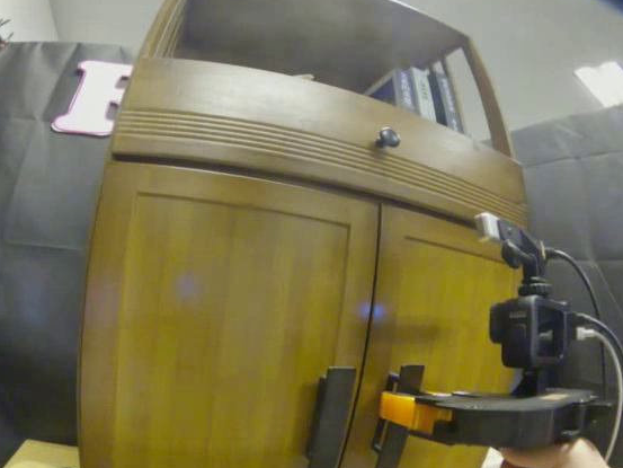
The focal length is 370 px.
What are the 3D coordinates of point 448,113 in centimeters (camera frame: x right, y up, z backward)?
(29.4, 29.3, -67.7)

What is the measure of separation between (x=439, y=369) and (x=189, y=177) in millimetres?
378

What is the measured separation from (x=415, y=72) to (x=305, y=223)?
23.21 inches

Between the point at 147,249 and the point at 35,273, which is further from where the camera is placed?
the point at 35,273

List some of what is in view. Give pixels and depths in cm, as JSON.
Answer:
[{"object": "small dark knob", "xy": [388, 138], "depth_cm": 41.7}, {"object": "brown wooden double-door shoe cabinet", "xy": [230, 349], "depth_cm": 30.9}]

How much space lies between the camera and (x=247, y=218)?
1.110 ft

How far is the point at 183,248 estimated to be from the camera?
1.011 feet

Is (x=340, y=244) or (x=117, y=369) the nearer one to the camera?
(x=117, y=369)

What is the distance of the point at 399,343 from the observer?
381mm

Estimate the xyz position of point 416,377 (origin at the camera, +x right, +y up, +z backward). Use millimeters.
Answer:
(126, -172, -365)

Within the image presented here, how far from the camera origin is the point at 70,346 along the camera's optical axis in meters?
0.67

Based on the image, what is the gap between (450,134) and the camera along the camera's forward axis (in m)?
0.49

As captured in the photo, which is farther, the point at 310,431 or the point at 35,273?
the point at 35,273

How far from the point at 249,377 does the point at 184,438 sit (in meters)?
0.10

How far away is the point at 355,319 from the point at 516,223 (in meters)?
0.34

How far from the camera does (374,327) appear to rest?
1.225 feet

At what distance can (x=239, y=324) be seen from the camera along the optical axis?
31.7cm

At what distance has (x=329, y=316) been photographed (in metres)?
0.35
